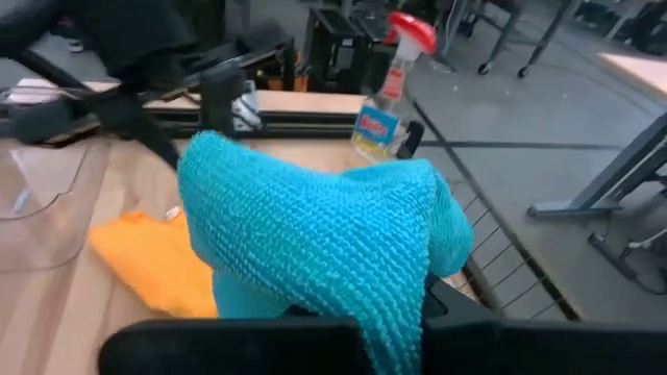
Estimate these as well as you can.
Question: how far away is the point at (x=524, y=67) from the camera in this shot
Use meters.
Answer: 3.623

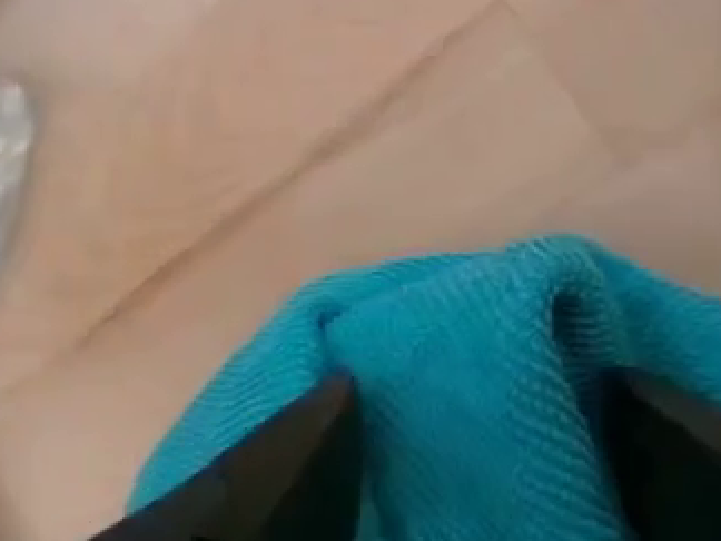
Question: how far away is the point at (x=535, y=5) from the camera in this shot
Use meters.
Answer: 0.146

